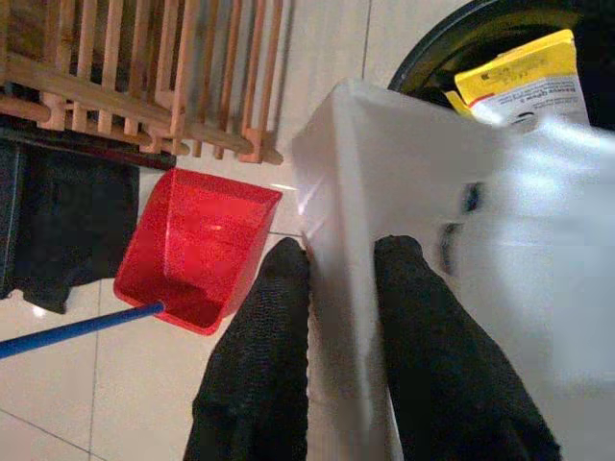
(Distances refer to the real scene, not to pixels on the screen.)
pixel column 478, row 346 / pixel column 231, row 329 distance:
4.0 cm
depth of pixel column 277, row 367:
6.1 cm
distance from camera to pixel column 231, row 329:
6.7 cm
